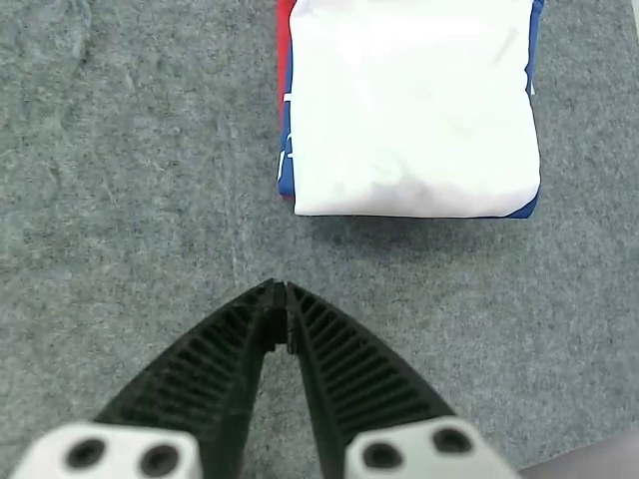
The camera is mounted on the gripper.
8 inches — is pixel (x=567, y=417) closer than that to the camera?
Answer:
nope
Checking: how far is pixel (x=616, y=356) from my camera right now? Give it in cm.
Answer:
37.7 centimeters
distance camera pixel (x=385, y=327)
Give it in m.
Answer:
0.315 meters
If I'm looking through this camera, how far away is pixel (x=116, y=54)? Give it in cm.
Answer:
27.9 centimeters
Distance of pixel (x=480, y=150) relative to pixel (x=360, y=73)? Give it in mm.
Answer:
84 millimeters
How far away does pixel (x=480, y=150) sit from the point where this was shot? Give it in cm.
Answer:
26.8 centimeters
